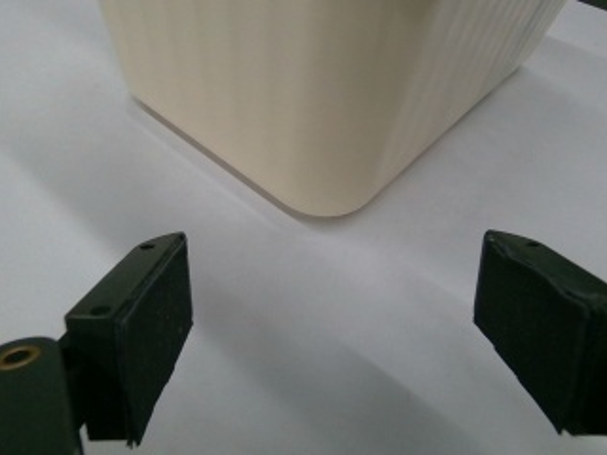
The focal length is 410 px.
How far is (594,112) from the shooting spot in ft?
0.821

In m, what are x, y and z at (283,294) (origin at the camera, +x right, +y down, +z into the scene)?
(-0.007, 0.023, 0.141)

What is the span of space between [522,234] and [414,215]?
48mm

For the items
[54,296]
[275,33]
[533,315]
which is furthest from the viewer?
[54,296]

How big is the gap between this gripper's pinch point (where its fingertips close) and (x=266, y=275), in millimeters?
40

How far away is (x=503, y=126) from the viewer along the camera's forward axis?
0.745ft

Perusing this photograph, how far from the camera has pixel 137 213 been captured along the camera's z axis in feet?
0.502

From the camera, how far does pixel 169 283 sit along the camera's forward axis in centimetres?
8.3

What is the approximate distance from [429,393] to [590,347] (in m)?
0.069

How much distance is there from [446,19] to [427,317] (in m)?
0.093

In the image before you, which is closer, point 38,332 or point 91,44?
point 38,332

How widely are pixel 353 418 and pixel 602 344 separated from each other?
0.072 m

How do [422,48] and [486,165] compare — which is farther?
[486,165]

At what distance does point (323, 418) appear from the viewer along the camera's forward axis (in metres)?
0.118

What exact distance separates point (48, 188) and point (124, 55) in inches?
2.43

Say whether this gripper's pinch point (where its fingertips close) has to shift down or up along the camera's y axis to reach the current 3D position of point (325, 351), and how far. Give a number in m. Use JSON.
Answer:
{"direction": "down", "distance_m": 0.033}

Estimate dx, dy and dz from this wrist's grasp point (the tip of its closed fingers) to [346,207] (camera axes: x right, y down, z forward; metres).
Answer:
(0.008, -0.014, 0.040)

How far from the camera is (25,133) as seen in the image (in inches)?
6.72

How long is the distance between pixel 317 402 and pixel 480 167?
0.461ft

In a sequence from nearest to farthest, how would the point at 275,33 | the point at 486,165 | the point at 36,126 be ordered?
the point at 275,33, the point at 36,126, the point at 486,165

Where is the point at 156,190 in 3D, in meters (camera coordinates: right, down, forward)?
(-0.058, -0.015, 0.161)

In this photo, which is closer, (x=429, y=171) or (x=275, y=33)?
(x=275, y=33)

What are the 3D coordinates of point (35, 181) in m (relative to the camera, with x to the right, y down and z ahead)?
(-0.103, -0.018, 0.156)

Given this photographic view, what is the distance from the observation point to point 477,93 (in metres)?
0.202

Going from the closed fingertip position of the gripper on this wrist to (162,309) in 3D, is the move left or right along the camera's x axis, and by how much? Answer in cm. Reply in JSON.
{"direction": "left", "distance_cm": 3.5}

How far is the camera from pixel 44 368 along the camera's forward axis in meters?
0.057

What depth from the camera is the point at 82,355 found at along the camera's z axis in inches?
2.49
